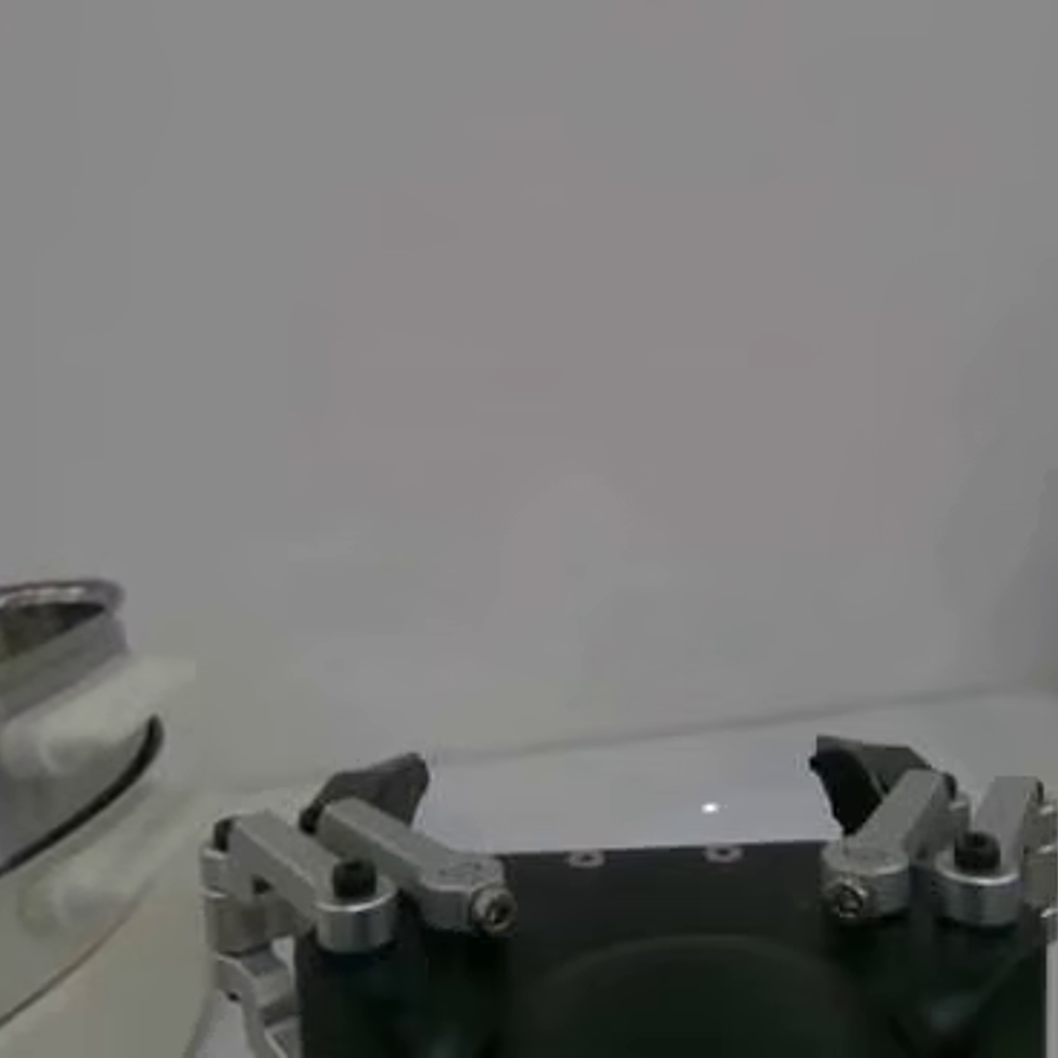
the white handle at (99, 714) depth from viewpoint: 0.386 meters
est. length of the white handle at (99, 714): 0.094 meters
